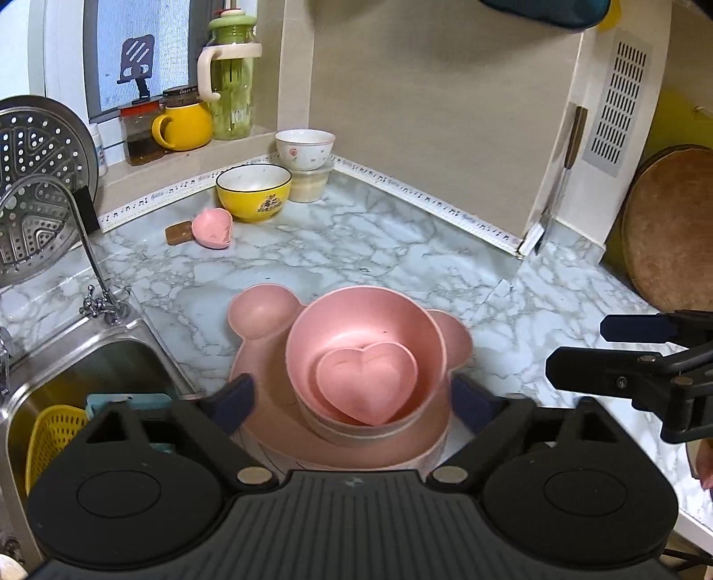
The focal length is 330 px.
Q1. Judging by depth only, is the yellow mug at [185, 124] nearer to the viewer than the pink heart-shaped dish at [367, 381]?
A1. no

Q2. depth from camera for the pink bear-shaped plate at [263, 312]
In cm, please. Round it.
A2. about 34 cm

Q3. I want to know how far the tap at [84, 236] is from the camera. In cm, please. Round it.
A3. about 30 cm

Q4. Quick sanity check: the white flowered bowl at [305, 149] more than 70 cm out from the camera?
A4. no

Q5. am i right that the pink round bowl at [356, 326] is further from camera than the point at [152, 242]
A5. no

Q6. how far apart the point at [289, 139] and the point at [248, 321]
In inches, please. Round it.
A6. about 17 in

